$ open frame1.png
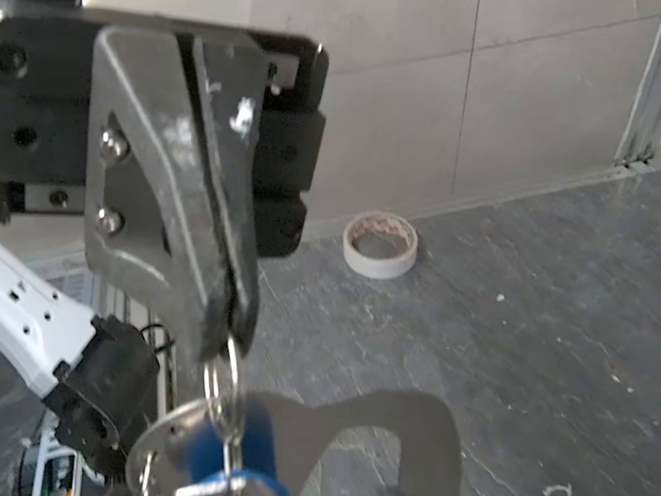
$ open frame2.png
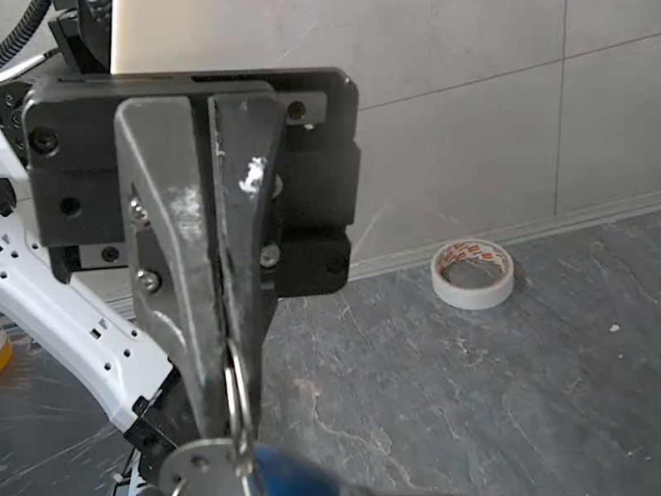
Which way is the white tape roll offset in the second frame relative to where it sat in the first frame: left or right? right
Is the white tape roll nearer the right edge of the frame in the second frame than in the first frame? yes
